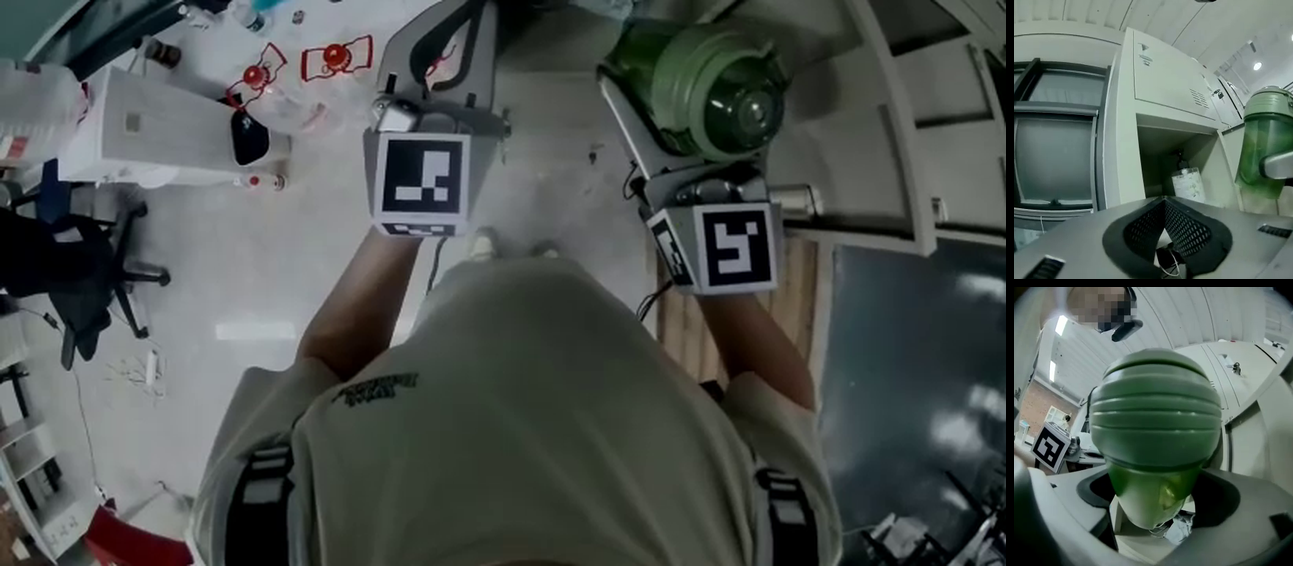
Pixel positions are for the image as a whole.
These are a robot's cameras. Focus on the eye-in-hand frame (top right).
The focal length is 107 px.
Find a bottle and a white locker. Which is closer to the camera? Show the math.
Bottle: pixel (1188, 183), depth: about 22.8 cm
White locker: pixel (1120, 137), depth: about 13.4 cm
Comparison: 13.4 < 22.8
Closer: white locker
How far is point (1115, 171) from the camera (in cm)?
12.4
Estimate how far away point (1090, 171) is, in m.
0.642
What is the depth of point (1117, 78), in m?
0.182
